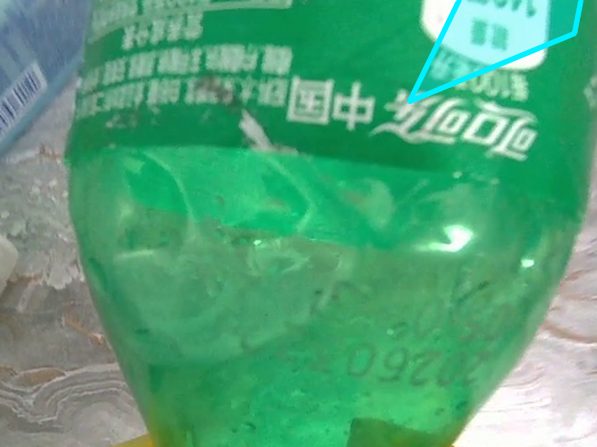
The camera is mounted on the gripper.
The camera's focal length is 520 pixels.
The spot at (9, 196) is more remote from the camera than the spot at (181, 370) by 13.5 centimetres.
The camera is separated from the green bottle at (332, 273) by 5.0 centimetres.
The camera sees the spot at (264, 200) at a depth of 5.0 centimetres.
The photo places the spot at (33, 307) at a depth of 17.8 centimetres.
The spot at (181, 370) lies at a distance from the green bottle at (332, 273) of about 2.0 centimetres.
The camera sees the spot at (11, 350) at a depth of 17.2 centimetres.
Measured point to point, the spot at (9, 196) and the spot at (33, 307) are 4.4 centimetres apart.
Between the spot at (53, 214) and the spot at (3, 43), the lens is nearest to the spot at (3, 43).
